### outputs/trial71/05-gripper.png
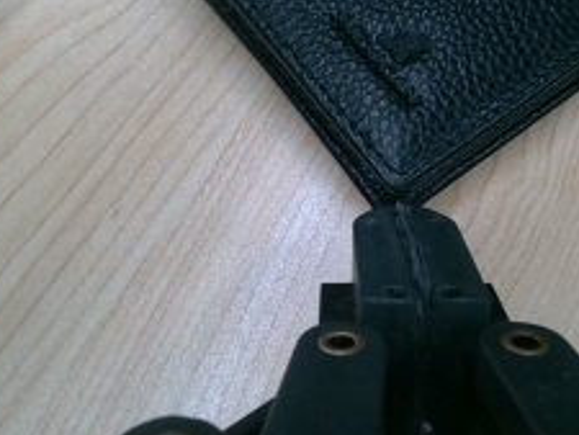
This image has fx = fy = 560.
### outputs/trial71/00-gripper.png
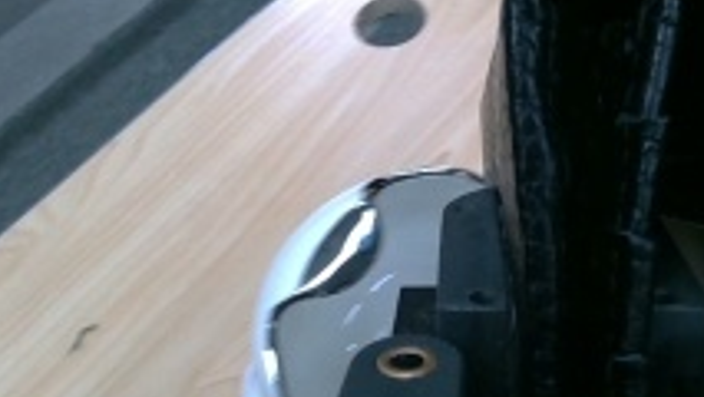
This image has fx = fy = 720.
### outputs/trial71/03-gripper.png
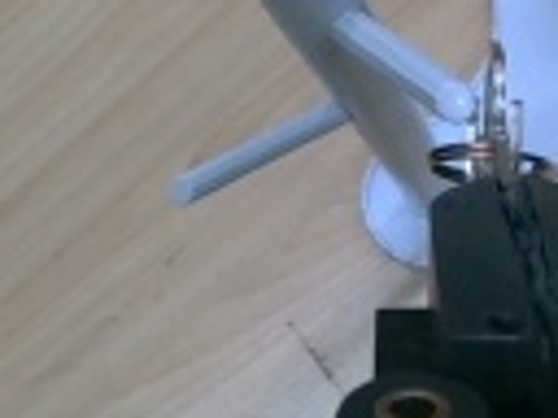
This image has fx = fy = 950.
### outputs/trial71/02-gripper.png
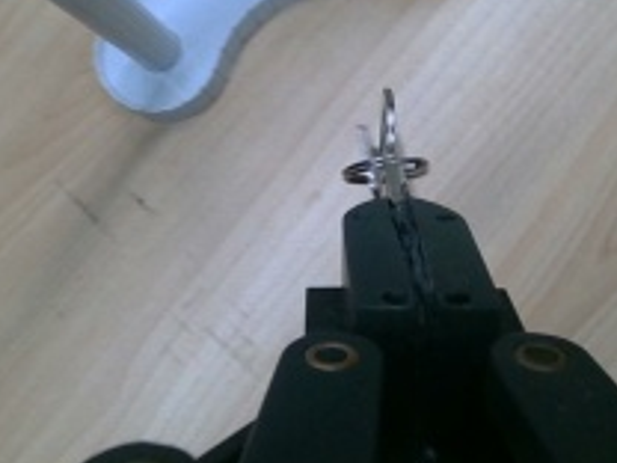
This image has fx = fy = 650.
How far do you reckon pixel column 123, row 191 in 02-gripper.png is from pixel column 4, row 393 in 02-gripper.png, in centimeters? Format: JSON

{"estimate_cm": 10.6}

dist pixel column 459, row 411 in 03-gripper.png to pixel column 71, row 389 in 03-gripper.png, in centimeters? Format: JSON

{"estimate_cm": 34.6}

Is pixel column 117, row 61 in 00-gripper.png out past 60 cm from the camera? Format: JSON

{"estimate": true}

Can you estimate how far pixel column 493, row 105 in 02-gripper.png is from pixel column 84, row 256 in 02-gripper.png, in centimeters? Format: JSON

{"estimate_cm": 19.4}

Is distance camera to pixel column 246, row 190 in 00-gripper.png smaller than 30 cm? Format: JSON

{"estimate": false}

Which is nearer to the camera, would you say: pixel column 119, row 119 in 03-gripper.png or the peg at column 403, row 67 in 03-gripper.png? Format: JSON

{"estimate": "peg at column 403, row 67 in 03-gripper.png"}

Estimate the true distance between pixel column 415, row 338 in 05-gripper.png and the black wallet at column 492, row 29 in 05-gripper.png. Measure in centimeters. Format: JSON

{"estimate_cm": 7.9}

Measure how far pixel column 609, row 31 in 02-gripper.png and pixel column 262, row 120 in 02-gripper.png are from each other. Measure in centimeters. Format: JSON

{"estimate_cm": 15.4}

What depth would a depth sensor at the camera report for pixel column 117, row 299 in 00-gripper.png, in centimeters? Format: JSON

{"estimate_cm": 42.4}

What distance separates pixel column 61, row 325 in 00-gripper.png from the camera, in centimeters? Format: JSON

{"estimate_cm": 42.5}

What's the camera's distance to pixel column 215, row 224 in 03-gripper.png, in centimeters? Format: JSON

{"estimate_cm": 39.8}

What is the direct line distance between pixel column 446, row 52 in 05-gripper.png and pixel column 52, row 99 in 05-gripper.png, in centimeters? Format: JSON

{"estimate_cm": 9.3}

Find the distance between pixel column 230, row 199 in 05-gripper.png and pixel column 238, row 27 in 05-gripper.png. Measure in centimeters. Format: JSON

{"estimate_cm": 4.4}

